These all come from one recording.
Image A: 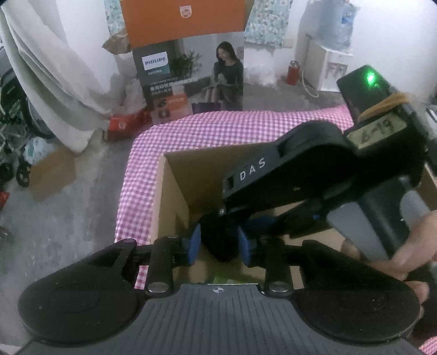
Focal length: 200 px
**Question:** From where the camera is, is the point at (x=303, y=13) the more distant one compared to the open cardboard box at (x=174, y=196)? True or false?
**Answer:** true

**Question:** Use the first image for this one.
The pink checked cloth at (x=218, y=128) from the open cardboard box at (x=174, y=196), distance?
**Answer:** It comes to 20.2 centimeters.

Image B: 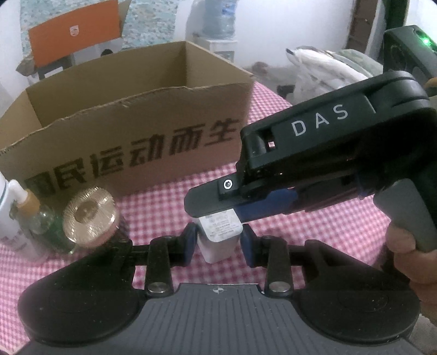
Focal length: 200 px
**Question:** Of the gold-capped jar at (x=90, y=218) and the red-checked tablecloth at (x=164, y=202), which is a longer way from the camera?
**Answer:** The red-checked tablecloth, I'd say.

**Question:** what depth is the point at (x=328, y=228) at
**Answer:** It's 19.6 centimeters away.

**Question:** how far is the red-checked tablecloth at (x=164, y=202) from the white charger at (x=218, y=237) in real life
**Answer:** Just about 10.4 centimeters.

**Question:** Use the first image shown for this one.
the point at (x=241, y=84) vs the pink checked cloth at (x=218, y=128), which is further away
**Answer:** The point at (x=241, y=84) is more distant.

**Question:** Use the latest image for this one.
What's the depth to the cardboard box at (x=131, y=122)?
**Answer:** Its depth is about 15.1 centimeters.

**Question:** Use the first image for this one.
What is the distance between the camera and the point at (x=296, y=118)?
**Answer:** 35.4 centimeters or so.

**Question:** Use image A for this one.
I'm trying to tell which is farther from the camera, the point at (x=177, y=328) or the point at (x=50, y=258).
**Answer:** The point at (x=50, y=258), by depth.

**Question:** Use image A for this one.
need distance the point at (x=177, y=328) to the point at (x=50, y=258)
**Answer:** They're about 101.8 centimeters apart.

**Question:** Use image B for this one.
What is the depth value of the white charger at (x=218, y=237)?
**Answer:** I'd say 12.3 centimeters.

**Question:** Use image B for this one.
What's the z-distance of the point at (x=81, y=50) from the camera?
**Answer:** I'd say 61.2 centimeters.

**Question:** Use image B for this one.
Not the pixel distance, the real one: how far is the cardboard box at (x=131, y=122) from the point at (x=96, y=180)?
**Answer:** ~7.1 centimeters

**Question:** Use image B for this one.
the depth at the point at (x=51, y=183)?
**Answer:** Estimated at 14.7 centimeters.

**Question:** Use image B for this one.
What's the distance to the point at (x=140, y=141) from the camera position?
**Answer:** The camera is 16.8 centimeters from the point at (x=140, y=141).

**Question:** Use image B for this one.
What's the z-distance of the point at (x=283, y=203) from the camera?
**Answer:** 14.0 centimeters.

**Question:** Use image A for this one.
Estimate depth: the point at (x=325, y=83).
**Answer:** 122.4 centimeters.

